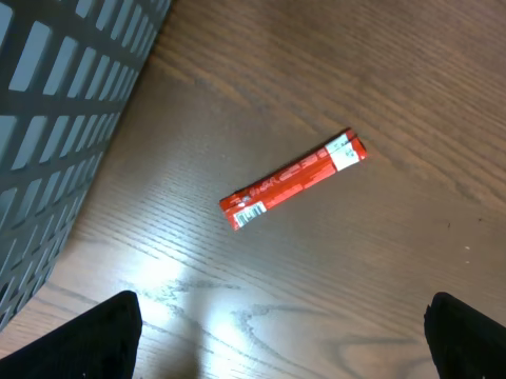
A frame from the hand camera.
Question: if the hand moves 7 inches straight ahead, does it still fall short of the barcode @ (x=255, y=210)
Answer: yes

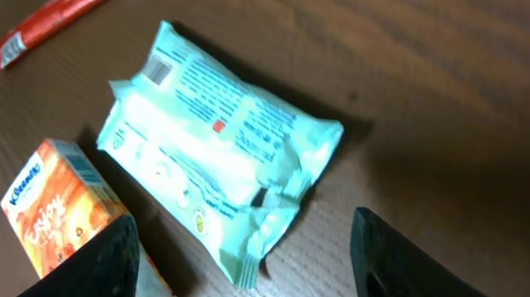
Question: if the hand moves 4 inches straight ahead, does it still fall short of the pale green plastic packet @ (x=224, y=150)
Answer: no

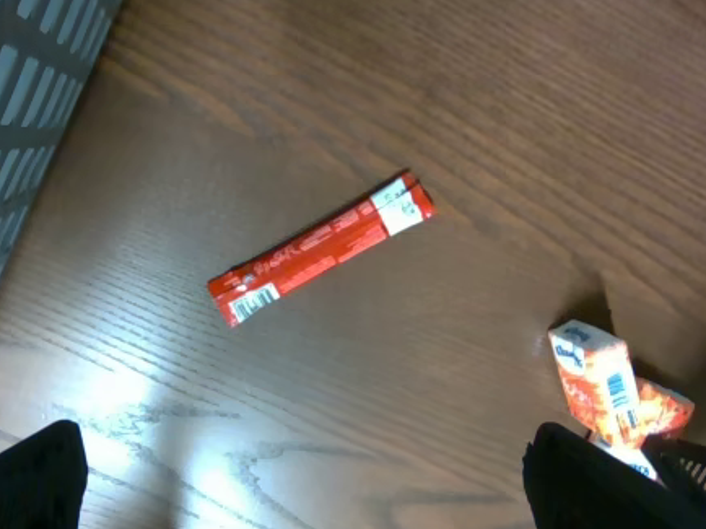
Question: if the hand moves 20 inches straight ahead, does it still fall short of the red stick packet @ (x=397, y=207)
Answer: no

